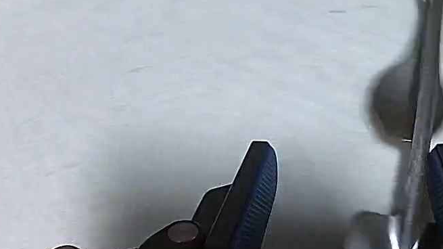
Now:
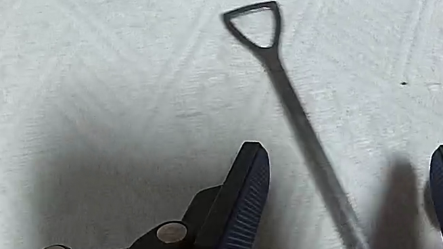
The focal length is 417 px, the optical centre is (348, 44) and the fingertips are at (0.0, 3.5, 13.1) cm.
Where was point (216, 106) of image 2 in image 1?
[166, 56]
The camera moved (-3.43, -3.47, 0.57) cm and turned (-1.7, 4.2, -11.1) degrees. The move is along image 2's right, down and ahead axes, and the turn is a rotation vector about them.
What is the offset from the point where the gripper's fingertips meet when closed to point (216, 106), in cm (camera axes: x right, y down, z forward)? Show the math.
Same point in image 1: (166, 56)
Lens distortion: significant, but it mostly cancels in the depth
With the camera's turn undone = (166, 56) rotated by (1.7, -4.2, 11.1) degrees = (131, 4)
Parallax in y = 4 - 106 = -102 px
Pixels from centre = 4 - 44 = -40 px
Depth = (focal length * move down - pixels from centre * move ahead) / parallax = (417 * (-3.47) - (-40) * 0.57) / (-102) = (-1446.99 - (-22.8)) / (-102) = -1424.19 / (-102) = 14.0 cm
Right of the camera: about -4.7 cm
Down from the camera: about 2.2 cm
Offset = (right, down, depth) - fingertips = (-4.7, 2.2, 14.0) - (0.0, 3.5, 13.1) = (-4.7, -1.3, 0.9) cm
If I closed now, would that point be between the fingertips? maybe
